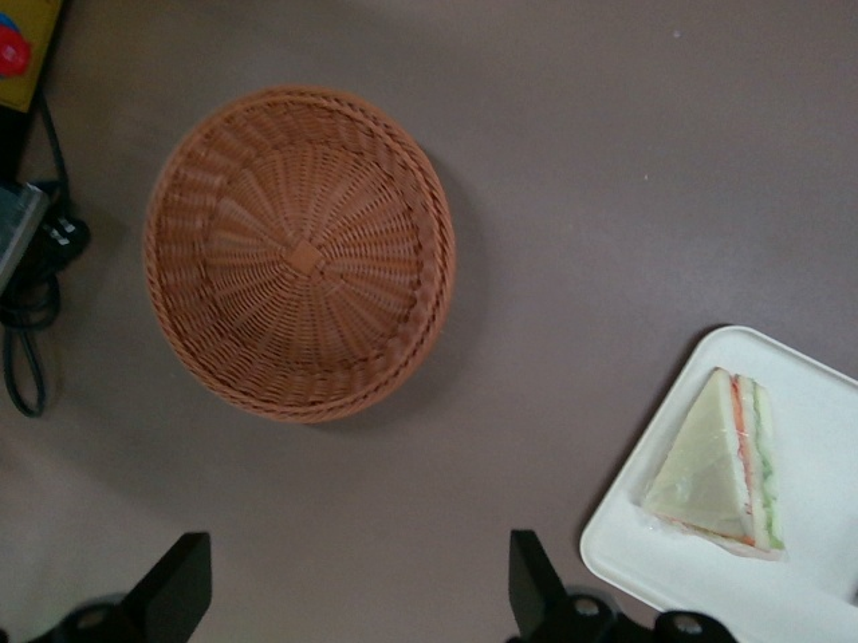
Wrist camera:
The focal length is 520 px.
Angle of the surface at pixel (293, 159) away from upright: 82 degrees
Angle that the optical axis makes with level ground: 79 degrees
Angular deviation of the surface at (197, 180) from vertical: 33 degrees
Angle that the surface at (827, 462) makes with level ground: 1 degree
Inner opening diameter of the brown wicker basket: 27.2 cm
